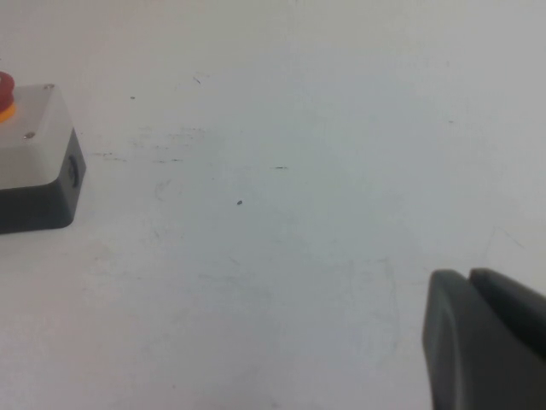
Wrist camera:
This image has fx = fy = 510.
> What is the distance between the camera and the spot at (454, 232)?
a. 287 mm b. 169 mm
a.
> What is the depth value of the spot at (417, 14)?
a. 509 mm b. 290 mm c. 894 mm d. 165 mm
a.
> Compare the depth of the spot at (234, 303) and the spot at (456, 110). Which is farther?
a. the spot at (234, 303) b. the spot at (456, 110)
b.
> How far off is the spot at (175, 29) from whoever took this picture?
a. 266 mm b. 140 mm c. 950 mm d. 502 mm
d.
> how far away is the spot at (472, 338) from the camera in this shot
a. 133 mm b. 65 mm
b.
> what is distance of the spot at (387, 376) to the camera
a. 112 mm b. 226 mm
b.
